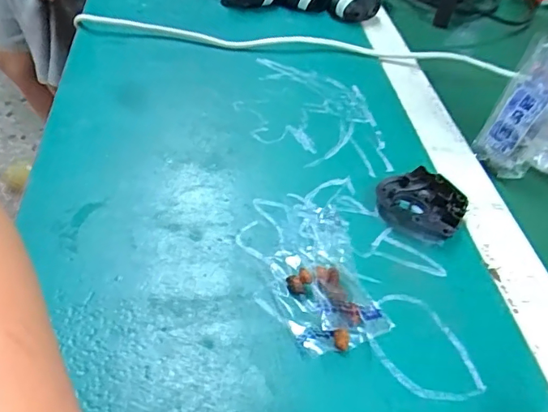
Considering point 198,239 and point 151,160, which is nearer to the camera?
point 198,239

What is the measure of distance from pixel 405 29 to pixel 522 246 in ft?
1.365

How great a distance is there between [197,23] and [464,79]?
276mm

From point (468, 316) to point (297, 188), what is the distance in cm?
14.1

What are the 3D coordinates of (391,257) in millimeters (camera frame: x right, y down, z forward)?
(77, 33, 326)

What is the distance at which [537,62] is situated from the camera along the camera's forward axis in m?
0.382

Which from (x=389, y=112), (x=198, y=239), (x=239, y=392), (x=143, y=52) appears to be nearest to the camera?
(x=239, y=392)

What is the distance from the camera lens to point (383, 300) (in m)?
0.299

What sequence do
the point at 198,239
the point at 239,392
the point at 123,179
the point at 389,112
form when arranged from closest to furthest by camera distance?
the point at 239,392, the point at 198,239, the point at 123,179, the point at 389,112

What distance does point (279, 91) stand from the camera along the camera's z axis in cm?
44.7

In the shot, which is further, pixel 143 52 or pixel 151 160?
pixel 143 52

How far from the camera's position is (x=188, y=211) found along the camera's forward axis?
0.339 metres

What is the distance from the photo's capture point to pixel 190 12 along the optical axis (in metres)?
0.522

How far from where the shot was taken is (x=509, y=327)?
0.957ft

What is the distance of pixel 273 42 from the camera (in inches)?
19.81

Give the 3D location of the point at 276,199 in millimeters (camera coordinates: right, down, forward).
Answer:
(1, -5, 352)

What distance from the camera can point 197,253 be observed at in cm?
31.3

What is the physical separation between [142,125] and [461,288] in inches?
10.65

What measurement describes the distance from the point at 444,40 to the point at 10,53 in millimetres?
904

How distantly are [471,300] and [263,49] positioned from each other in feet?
1.042

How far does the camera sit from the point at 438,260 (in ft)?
1.077

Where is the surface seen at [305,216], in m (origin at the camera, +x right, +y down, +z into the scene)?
(0.021, 0.007, 0.342)
